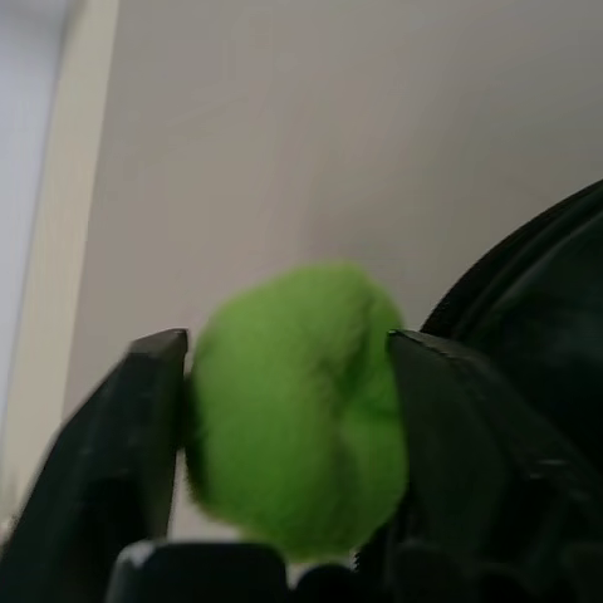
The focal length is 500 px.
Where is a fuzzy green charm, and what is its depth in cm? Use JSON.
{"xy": [297, 446], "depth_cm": 8.4}
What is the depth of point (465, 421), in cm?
7.1
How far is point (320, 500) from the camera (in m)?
0.08
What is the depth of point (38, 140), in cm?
59.9
